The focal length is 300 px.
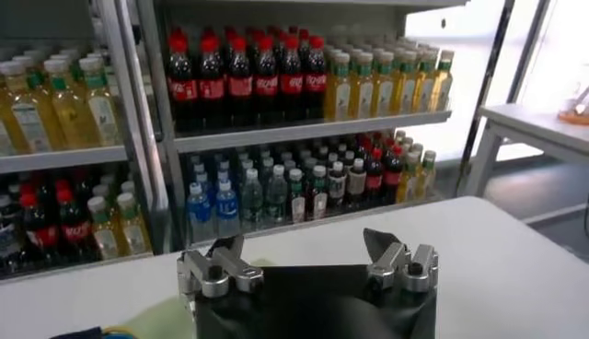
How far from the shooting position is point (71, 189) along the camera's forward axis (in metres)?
0.791

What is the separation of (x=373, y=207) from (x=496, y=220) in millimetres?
675

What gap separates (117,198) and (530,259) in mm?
950

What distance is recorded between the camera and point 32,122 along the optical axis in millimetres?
677

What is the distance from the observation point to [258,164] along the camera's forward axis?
3.349 feet

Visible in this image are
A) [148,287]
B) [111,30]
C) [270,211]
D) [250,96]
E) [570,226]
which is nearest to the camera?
[148,287]

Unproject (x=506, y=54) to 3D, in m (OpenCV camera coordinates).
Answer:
(1.310, -0.746, 1.873)

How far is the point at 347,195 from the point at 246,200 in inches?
13.68

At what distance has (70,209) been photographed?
77.1 cm

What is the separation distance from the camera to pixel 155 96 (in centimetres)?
73.8

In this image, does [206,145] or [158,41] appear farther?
[206,145]

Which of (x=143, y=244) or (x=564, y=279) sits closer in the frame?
(x=564, y=279)

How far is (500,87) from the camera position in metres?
1.979

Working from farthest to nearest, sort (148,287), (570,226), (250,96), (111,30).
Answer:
(570,226) > (250,96) > (111,30) > (148,287)

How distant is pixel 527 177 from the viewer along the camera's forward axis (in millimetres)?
2129

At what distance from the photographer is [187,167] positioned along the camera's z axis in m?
1.001

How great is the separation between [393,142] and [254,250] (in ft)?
2.906

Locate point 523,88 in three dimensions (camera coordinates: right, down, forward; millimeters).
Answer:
(1529, -578, 2026)

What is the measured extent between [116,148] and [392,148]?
0.839 meters

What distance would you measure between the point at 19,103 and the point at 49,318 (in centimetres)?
63.1

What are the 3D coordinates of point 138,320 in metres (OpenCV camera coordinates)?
(-0.133, 0.122, 0.253)

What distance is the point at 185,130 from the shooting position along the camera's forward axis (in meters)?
0.813

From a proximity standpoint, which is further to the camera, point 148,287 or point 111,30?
point 111,30
